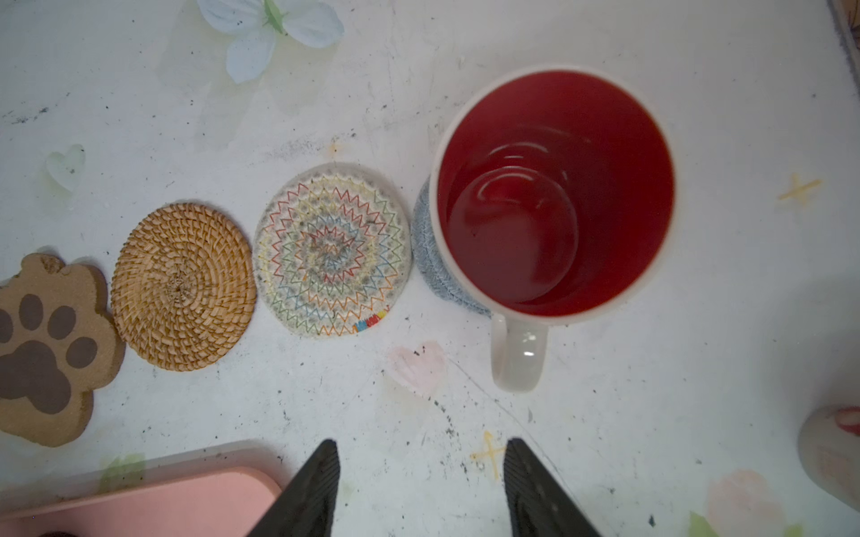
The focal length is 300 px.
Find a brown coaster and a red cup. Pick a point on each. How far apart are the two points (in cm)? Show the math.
Brown coaster: pixel (183, 291), depth ≈ 20.4 cm
Red cup: pixel (553, 176), depth ≈ 16.9 cm
Gap across the image ≈ 24.4 cm
Depth gap = 20.4 - 16.9 = 3.5 cm
Distance = √(gap across the image² + depth gap²) = √(24.4² + 3.5²) = 24.6 cm
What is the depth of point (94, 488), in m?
0.210
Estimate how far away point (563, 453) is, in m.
0.179
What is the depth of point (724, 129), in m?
0.179
